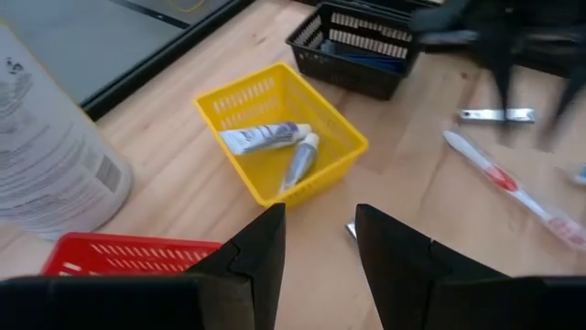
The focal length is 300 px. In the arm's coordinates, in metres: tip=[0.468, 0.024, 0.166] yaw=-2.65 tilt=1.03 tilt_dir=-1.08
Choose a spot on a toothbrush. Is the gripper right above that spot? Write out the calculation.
Toothbrush: pixel (564, 227)
Going straight down, the gripper lands at: (308, 320)
Error right in the picture ≈ 0.226 m
Error up in the picture ≈ 0.066 m
Picture right, in the arm's axes = (cos(yaw), sin(yaw)) = (cos(-2.65), sin(-2.65)) = (-0.882, -0.472)
Picture up, in the arm's axes = (-sin(yaw), cos(yaw)) = (0.472, -0.882)
Move = error right × picture right + error up × picture up = 0.226 × (-0.882, -0.472) + 0.066 × (0.472, -0.882) = (-0.168, -0.165) m
Goal = tip + move = (0.468, 0.024) + (-0.168, -0.165) = (0.300, -0.141) m
Distance to move = √((-0.168)² + (-0.165)²) = 0.235 m
Lined up (within 0.02 m)? 0.235 ≥ 0.02, so no
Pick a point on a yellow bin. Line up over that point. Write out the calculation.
Yellow bin: pixel (271, 96)
Going straight down, the gripper lands at: (308, 320)
Error right in the picture ≈ -0.039 m
Error up in the picture ≈ 0.233 m
Picture right, in the arm's axes = (cos(yaw), sin(yaw)) = (cos(-2.65), sin(-2.65)) = (-0.882, -0.472)
Picture up, in the arm's axes = (-sin(yaw), cos(yaw)) = (0.472, -0.882)
Move = error right × picture right + error up × picture up = -0.039 × (-0.882, -0.472) + 0.233 × (0.472, -0.882) = (0.144, -0.187) m
Goal = tip + move = (0.468, 0.024) + (0.144, -0.187) = (0.612, -0.163) m
Distance to move = √(0.144² + (-0.187)²) = 0.236 m
Lined up already (within 0.02 m)? 0.236 ≥ 0.02, so no
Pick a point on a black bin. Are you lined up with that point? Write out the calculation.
Black bin: pixel (352, 42)
Going straight down, the gripper lands at: (308, 320)
Error right in the picture ≈ 0.073 m
Error up in the picture ≈ 0.357 m
Picture right, in the arm's axes = (cos(yaw), sin(yaw)) = (cos(-2.65), sin(-2.65)) = (-0.882, -0.472)
Picture up, in the arm's axes = (-sin(yaw), cos(yaw)) = (0.472, -0.882)
Move = error right × picture right + error up × picture up = 0.073 × (-0.882, -0.472) + 0.357 × (0.472, -0.882) = (0.104, -0.349) m
Goal = tip + move = (0.468, 0.024) + (0.104, -0.349) = (0.572, -0.325) m
Distance to move = √(0.104² + (-0.349)²) = 0.364 m
Lined up (within 0.02 m)? 0.364 ≥ 0.02, so no
